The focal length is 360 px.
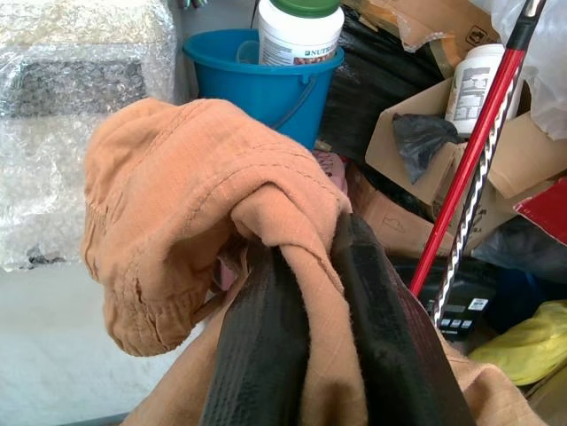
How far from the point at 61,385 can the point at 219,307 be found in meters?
0.725

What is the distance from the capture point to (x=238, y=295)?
6.5cm

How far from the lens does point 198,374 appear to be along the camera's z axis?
0.074 meters

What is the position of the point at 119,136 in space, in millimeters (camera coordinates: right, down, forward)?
(-66, -29, 145)

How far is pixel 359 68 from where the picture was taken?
773 mm

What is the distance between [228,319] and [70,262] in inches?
16.19

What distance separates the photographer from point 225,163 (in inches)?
3.00

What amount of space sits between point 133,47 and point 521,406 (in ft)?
1.186

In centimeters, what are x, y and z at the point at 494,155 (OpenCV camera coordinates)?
(37.4, -9.3, 63.4)

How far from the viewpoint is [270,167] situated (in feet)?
0.239

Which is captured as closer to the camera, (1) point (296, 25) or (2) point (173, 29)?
(2) point (173, 29)

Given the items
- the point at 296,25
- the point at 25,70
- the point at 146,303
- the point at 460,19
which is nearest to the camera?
the point at 146,303

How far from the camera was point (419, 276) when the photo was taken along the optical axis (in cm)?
67.3

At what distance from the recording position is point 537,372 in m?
0.758

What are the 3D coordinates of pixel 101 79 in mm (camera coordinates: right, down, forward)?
(-169, -119, 331)

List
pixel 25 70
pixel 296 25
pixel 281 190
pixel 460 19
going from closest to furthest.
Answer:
pixel 281 190, pixel 25 70, pixel 296 25, pixel 460 19

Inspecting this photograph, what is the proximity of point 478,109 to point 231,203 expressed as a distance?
786mm

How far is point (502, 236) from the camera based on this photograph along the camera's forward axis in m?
0.799

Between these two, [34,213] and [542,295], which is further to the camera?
[542,295]

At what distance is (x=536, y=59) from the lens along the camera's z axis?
1.933ft

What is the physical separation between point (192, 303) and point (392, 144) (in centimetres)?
71.6

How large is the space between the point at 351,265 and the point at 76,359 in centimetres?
69.6
